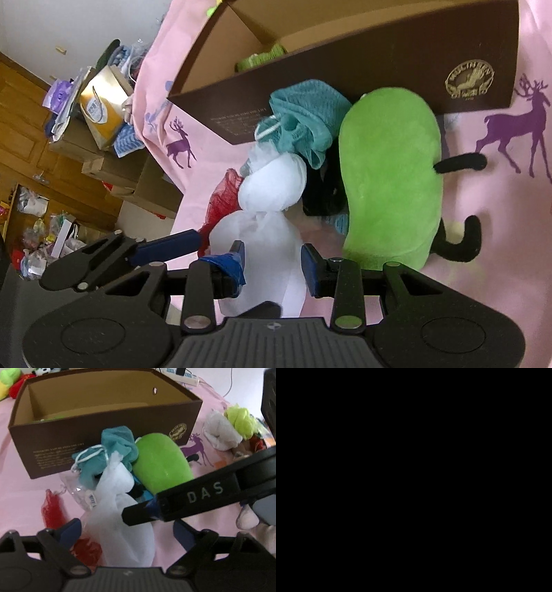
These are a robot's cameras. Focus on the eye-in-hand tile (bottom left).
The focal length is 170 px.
Tell me the distance between the camera and the point at (233,511). Reply in plain English.

In camera coordinates, the point at (233,511) has a depth of 27.3 centimeters.

Length of the straight line joining the point at (104,414) and the box at (88,431)? Reply in plain English.

The box at (88,431) lies at a distance from the point at (104,414) of about 3.2 centimeters.

Depth of the box at (88,431) from the viewer? Reply in plain English.

The distance between the lens and the box at (88,431) is 21.4 centimeters.

How much more remote from the camera is the point at (228,438) than the point at (94,437)? Reply in plain English.

The point at (228,438) is farther from the camera than the point at (94,437) by 10.9 centimeters.

Range to the point at (54,406)? Reply in plain English.

From where the picture was taken, the point at (54,406) is about 35.1 centimeters away.

Say how far the point at (19,489) is from the point at (94,437). Reply in plain English.

The straight-line distance between the point at (19,489) and the point at (94,437) is 15.7 centimeters.

Which sits further from the lens, the point at (19,489) or the point at (121,465)? Reply in plain English.

Checking the point at (121,465) against the point at (19,489), the farther from the camera turns out to be the point at (19,489).

